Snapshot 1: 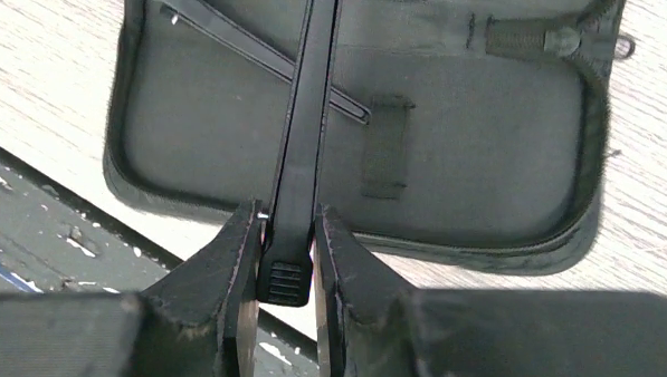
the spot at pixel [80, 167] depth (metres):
0.252
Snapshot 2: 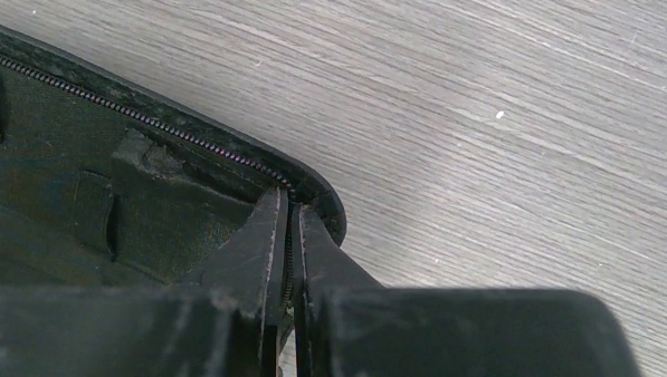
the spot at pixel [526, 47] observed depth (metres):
0.229
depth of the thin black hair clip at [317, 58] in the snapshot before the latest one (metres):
0.129
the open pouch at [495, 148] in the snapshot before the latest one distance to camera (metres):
0.217
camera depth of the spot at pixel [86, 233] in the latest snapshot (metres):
0.200
